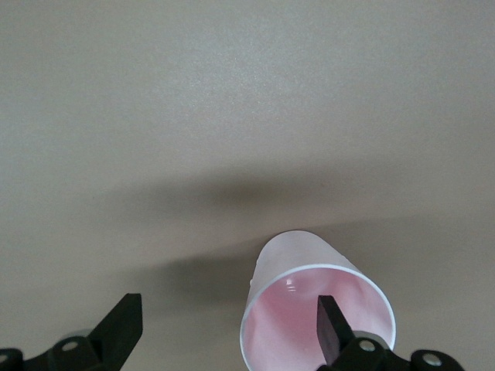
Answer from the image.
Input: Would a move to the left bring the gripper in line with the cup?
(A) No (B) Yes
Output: A
